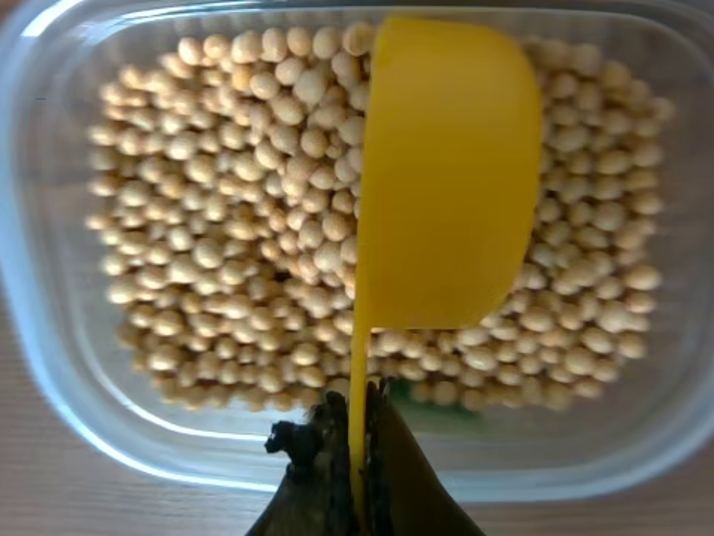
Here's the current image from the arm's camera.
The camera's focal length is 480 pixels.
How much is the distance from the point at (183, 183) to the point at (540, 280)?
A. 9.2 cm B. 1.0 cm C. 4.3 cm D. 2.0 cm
A. 9.2 cm
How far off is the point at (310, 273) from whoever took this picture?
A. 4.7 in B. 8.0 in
A. 4.7 in
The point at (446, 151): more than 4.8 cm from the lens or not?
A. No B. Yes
B. Yes
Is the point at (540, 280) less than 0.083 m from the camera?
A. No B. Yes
A. No
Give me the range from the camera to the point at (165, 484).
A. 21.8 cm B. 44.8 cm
A. 21.8 cm
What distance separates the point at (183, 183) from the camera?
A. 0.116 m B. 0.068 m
A. 0.116 m
